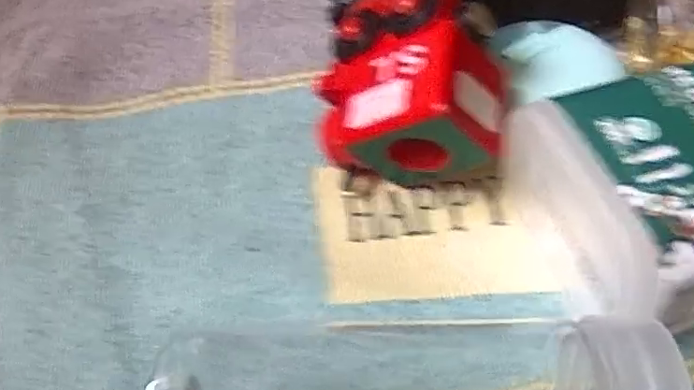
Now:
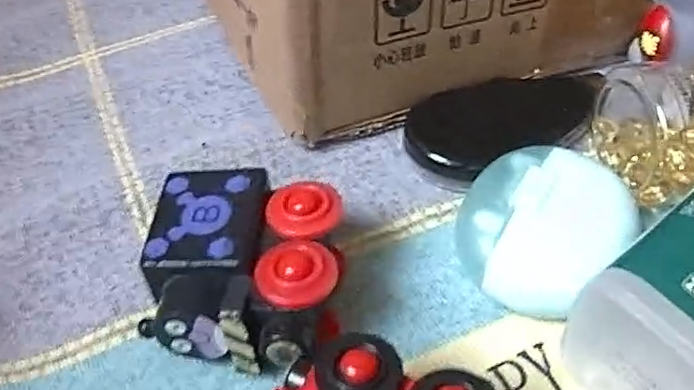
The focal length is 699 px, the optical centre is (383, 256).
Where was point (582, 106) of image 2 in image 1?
[621, 3]
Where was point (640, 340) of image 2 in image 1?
[544, 162]
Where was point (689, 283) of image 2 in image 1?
[601, 122]
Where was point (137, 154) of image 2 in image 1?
out of view
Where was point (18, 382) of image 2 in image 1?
[77, 118]
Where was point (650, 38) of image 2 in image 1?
out of view
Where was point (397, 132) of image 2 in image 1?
hidden
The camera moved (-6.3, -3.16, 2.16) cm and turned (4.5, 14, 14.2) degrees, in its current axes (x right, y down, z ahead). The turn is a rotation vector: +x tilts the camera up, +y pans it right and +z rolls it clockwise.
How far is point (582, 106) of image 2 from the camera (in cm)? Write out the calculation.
Match in image 1: (621, 3)
Lens distortion: too large to triangulate
Estimated depth: about 23.8 cm
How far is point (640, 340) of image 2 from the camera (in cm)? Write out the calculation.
Match in image 1: (544, 162)
Lens distortion: too large to triangulate
Estimated depth: about 14.5 cm
